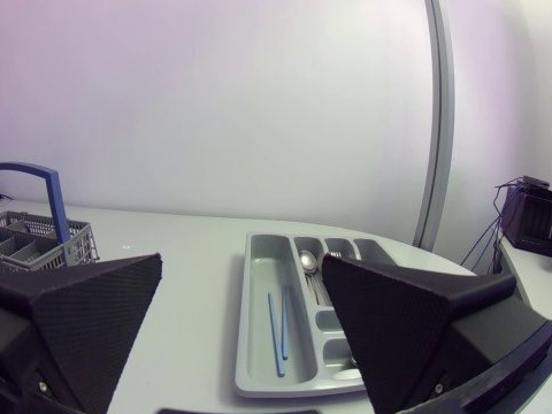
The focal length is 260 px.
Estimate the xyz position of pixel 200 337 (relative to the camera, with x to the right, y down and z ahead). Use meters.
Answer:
(-0.092, 0.171, 0.298)

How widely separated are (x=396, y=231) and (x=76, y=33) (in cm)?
138.5

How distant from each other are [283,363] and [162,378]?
0.139 m

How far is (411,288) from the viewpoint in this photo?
0.061 metres

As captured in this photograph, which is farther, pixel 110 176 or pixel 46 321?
pixel 110 176

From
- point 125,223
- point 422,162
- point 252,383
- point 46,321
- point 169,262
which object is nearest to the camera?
point 46,321

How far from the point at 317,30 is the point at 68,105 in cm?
87.5

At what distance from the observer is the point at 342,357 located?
0.275 meters

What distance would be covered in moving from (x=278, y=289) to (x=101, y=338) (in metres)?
0.396

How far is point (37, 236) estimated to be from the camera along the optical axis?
0.244 metres

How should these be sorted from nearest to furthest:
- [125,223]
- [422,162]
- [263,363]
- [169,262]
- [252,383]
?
[252,383]
[263,363]
[169,262]
[125,223]
[422,162]

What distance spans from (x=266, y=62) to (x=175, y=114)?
12.54 inches

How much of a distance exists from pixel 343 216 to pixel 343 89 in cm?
42.2

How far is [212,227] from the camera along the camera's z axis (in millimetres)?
696

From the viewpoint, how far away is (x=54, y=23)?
0.513 m

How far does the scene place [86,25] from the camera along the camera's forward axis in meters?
0.555

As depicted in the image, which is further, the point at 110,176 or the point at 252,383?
the point at 110,176

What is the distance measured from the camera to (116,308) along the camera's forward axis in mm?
67

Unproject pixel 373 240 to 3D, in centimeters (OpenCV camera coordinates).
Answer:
(21.4, 7.5, 54.4)

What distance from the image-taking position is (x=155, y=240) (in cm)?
56.4

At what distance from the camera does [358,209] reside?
876 millimetres

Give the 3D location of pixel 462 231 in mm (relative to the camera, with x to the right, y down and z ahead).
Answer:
(856, 122, 965)

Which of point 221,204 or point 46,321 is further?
point 221,204
